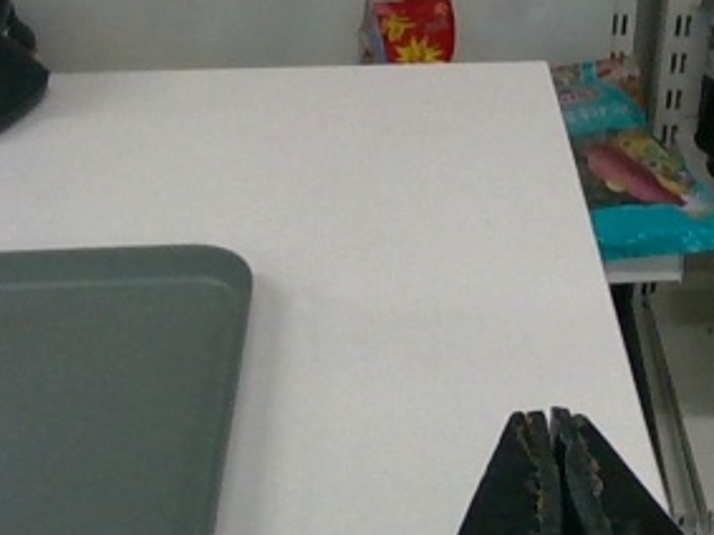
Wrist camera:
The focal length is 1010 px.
* **viewer distance to the surface at x=606, y=465:** 8.9 centimetres
* **camera-to-surface at x=8, y=493 distance:** 41.3 centimetres
* **the surface at x=551, y=374 depth estimate:** 45.6 centimetres
* **the surface at x=435, y=460 depth from viewpoint:** 41.8 centimetres
* **the surface at x=639, y=13 ↔ the surface at x=606, y=465 distance:** 116.2 centimetres
* **the surface at x=167, y=369 ↔ the surface at x=296, y=369 distance:** 5.7 centimetres
